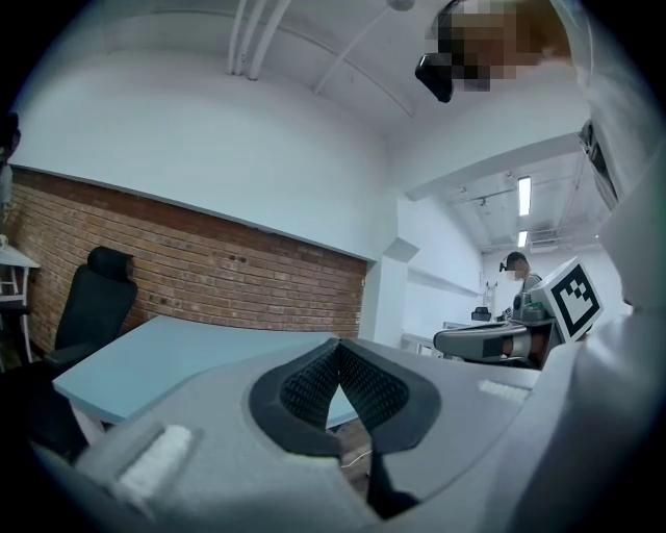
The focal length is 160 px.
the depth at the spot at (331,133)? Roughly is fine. Maybe 1.26 meters.
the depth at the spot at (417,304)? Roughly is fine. Maybe 2.02 meters.
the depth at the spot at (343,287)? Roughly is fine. Maybe 1.36 meters.
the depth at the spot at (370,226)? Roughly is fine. Maybe 1.42 meters.
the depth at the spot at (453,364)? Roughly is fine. Maybe 0.05 meters.
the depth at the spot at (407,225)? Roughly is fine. Maybe 1.37 meters.
